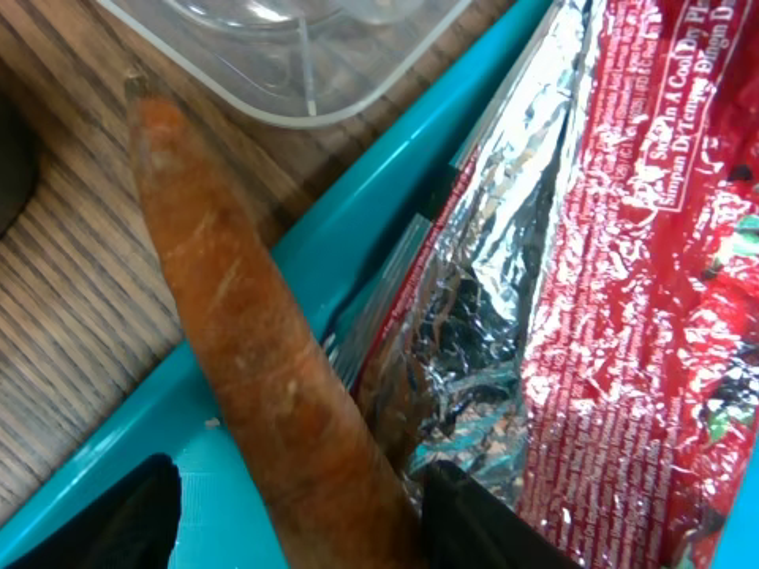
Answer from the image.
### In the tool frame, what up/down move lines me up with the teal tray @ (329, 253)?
It's 1.4 inches up.

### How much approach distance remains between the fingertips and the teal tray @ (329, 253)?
0.8 inches in the pointing direction.

